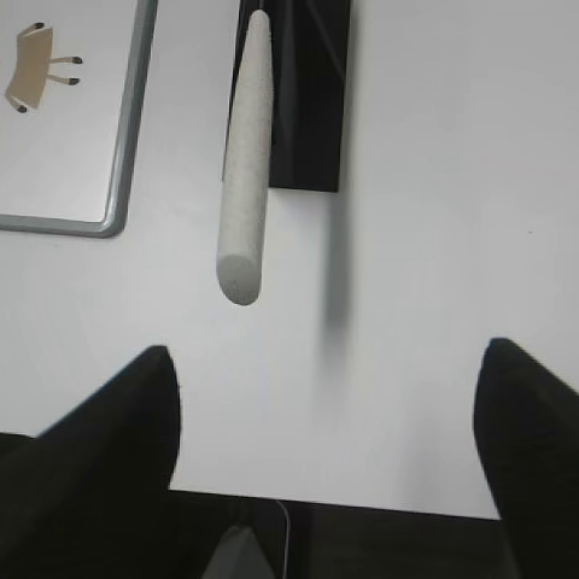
how much further forward from the gripper tips to the handle near 246,162
Give it in cm. No need to be exact. Don't use digits.
Answer:
Fourteen centimetres
Up-down offset from the TCP line to the handle near 246,162, per the wrist camera (cm)? No need to be exact. Don't use digits.
Answer:
Up: one centimetre
I'm aiming for the handle near 246,162: left or right from here?
Answer:
Left
